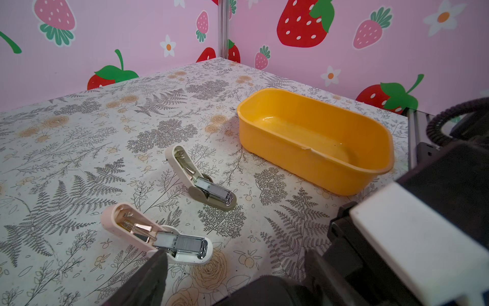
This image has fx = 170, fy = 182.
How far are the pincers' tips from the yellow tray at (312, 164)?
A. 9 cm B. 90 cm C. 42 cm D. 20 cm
D. 20 cm
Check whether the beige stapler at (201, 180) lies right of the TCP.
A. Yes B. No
B. No
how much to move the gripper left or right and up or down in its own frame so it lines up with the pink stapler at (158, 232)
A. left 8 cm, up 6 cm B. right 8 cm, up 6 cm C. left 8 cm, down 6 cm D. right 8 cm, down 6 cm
C. left 8 cm, down 6 cm
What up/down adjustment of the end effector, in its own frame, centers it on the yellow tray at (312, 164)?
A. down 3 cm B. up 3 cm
A. down 3 cm
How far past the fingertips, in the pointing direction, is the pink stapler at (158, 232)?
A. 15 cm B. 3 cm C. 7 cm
C. 7 cm
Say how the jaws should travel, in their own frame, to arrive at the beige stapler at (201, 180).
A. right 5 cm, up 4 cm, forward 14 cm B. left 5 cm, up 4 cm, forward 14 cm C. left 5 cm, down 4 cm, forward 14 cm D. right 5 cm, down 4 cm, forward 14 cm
C. left 5 cm, down 4 cm, forward 14 cm
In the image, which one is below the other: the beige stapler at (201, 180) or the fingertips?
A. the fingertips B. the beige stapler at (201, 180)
A. the fingertips
